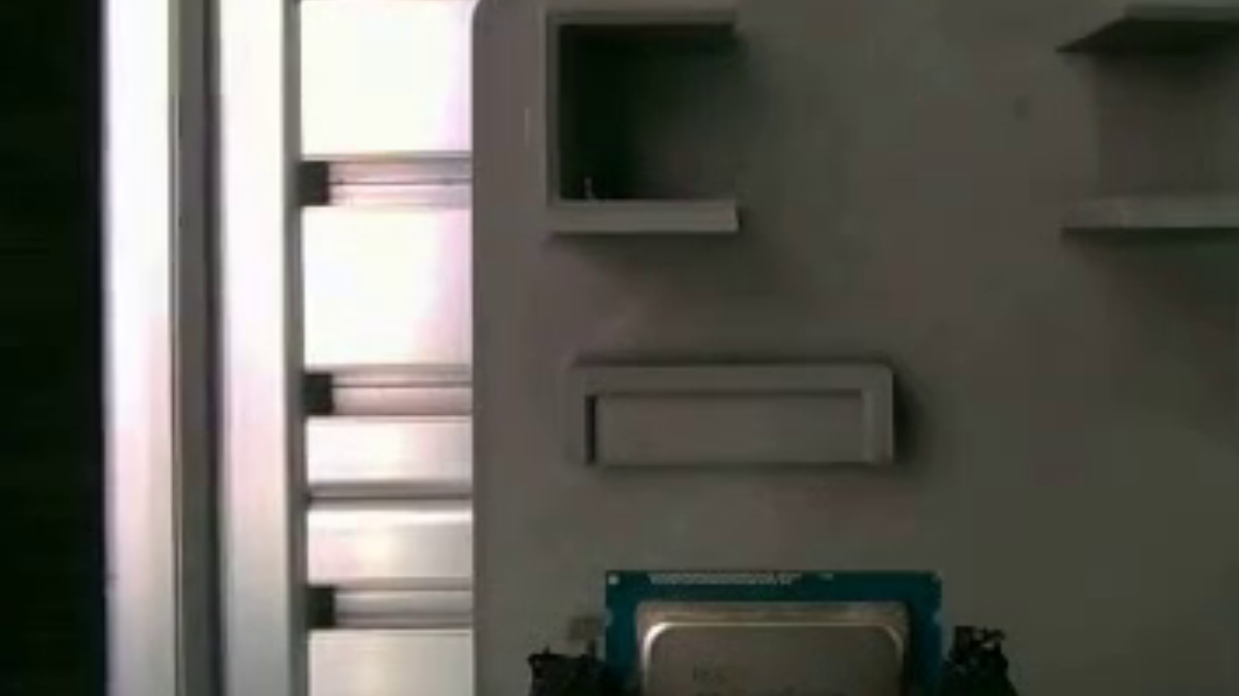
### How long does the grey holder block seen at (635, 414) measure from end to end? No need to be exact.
56 millimeters

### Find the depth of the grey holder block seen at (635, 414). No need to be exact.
245 millimeters

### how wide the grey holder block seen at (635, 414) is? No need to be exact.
18 millimeters

